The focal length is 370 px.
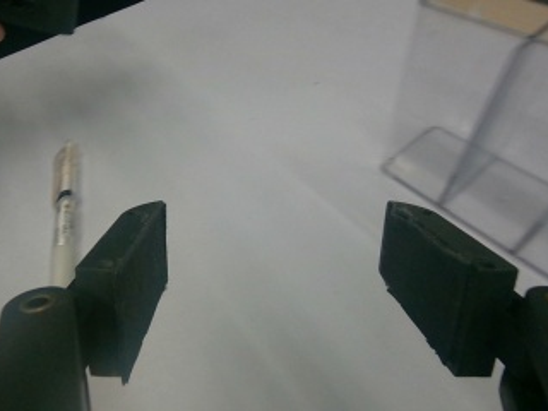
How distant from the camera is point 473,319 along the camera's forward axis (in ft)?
0.245

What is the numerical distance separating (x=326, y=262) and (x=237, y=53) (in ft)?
0.726

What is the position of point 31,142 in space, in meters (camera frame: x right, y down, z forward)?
(-0.188, -0.049, 0.271)

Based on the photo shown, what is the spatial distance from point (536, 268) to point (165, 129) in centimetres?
24.1

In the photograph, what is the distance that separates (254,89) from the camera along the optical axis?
0.298 m

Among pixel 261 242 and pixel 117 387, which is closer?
pixel 117 387

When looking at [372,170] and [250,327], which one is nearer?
[250,327]

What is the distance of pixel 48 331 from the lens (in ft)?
0.182

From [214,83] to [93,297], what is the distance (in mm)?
269

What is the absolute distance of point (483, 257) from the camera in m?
0.076

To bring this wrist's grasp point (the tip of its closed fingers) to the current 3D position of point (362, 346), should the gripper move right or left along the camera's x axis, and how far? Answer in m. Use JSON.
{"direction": "right", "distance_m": 0.041}

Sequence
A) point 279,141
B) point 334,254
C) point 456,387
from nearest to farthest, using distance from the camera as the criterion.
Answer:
1. point 456,387
2. point 334,254
3. point 279,141

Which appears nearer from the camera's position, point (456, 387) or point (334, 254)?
point (456, 387)

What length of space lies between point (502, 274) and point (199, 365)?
139mm

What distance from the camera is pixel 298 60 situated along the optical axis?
0.319 meters

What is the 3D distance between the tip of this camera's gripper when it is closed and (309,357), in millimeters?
87

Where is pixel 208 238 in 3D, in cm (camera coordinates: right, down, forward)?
(-3.8, 1.9, 21.2)

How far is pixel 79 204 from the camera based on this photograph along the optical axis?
232 millimetres

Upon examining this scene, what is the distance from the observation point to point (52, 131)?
0.278 m

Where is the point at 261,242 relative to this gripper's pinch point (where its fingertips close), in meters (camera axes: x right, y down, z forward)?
(-0.006, 0.014, 0.097)

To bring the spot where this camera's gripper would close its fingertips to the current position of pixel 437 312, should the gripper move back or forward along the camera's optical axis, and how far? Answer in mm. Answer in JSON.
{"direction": "back", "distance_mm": 30}

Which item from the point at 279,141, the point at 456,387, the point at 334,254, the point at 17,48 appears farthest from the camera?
the point at 17,48

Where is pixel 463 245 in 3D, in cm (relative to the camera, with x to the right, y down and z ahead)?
(3.9, 0.8, 8.0)

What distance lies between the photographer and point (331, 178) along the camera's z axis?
23.6cm

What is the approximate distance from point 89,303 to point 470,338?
0.073m

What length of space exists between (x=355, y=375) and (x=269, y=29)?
1.014ft

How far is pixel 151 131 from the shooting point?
0.895 ft
